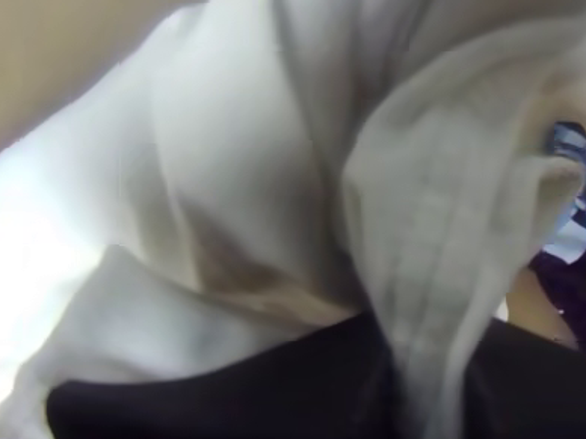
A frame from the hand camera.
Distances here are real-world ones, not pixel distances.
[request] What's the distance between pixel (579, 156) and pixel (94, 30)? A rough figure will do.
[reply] 51 cm.
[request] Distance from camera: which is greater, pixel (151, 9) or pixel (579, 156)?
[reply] Pixel (579, 156).
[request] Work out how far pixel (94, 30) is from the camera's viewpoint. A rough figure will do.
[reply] 26 cm.
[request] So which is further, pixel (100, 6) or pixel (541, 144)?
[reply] Pixel (541, 144).
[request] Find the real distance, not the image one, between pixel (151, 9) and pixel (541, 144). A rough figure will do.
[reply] 47 cm.
